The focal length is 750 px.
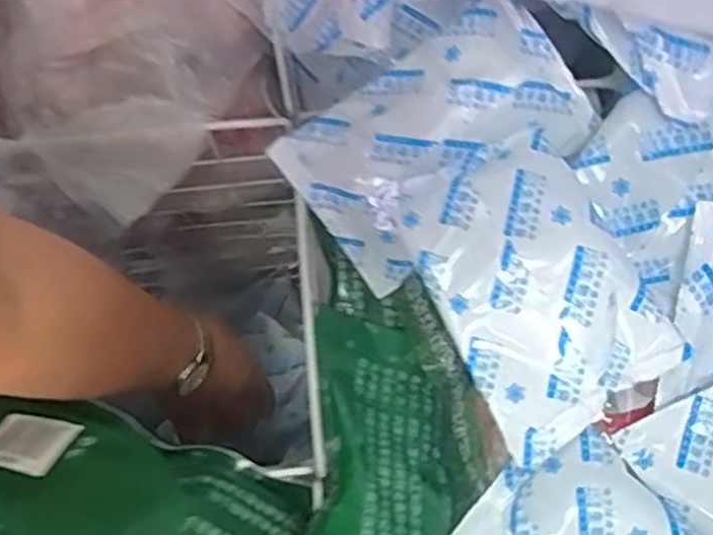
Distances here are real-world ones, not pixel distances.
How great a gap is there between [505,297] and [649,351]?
0.232 feet

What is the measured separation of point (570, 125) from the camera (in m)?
0.41

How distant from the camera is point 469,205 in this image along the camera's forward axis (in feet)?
1.21

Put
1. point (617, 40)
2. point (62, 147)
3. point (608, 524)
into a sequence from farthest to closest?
point (62, 147)
point (617, 40)
point (608, 524)

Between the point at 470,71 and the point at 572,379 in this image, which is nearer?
the point at 572,379

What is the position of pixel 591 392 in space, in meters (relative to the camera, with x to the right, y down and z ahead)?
(0.110, 0.058, 0.350)

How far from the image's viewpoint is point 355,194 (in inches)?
16.14

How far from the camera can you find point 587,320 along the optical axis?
0.35m

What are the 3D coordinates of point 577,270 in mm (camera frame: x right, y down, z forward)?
(103, 1, 351)

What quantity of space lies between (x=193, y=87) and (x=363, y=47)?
102mm

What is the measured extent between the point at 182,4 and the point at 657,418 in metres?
0.35

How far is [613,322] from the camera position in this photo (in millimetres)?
351

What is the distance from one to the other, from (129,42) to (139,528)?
0.27m

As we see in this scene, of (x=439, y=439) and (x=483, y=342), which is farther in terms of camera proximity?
(x=439, y=439)

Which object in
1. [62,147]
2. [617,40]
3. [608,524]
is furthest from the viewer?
[62,147]

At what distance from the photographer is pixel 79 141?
426 millimetres

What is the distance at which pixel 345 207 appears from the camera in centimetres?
41.8

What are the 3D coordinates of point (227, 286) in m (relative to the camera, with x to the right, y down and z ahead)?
(-0.138, 0.021, 0.802)

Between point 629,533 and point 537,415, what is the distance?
0.206ft

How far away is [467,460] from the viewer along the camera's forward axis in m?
0.38

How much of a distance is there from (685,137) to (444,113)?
0.12 metres

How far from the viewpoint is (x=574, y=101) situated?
1.321ft

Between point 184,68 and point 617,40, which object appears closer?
point 617,40
